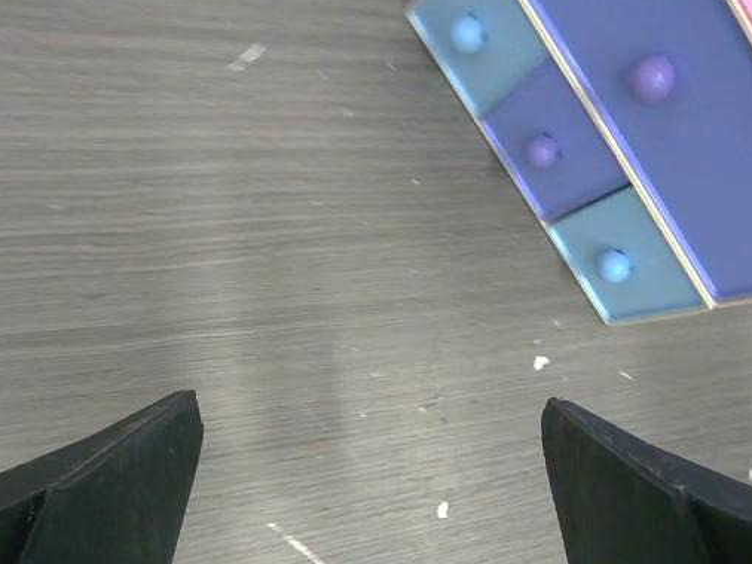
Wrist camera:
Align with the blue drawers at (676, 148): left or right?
Right
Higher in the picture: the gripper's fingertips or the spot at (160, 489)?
The gripper's fingertips
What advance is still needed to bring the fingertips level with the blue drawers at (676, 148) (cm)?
14.3 centimetres
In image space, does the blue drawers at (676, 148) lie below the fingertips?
No
